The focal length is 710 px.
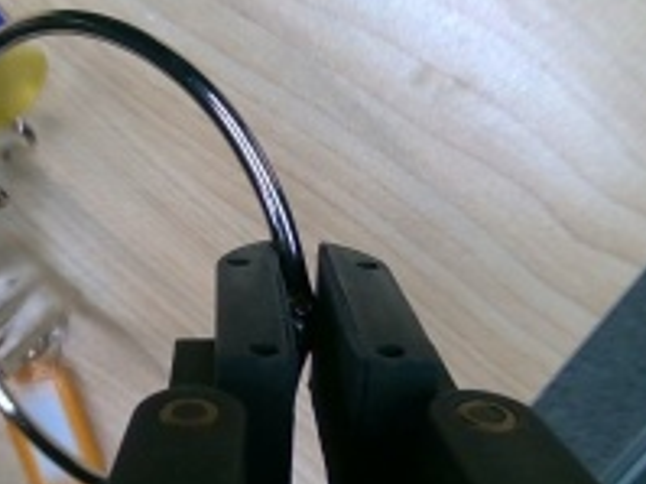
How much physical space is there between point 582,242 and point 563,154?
0.03m

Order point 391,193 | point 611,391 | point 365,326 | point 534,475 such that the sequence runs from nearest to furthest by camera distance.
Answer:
point 534,475
point 365,326
point 391,193
point 611,391

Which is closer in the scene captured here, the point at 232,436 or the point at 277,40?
the point at 232,436

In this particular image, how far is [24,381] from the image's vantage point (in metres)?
0.18

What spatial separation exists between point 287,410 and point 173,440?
17 mm

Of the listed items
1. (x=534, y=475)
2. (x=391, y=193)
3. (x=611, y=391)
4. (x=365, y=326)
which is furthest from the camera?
(x=611, y=391)

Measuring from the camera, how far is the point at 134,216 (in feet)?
0.62

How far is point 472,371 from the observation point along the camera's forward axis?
21.9cm

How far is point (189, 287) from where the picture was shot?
194mm

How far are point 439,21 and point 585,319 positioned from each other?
0.10 meters

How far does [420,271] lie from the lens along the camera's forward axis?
8.26 inches

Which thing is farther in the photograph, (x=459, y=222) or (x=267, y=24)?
(x=459, y=222)

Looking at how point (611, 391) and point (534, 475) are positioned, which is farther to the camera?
point (611, 391)

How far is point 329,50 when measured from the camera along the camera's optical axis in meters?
0.19

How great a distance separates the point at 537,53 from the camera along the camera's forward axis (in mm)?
208

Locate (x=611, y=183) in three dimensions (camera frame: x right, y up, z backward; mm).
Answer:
(84, 17, -220)

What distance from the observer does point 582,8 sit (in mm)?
209

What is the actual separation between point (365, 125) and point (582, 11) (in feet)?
0.23

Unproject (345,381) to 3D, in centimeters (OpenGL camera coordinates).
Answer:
(0.2, -1.6, -8.3)

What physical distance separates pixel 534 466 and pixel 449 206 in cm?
14.7

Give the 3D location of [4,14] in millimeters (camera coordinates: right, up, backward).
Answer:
(-80, 57, -171)

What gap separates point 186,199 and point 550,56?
0.11 m

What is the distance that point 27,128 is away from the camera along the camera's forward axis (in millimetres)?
177
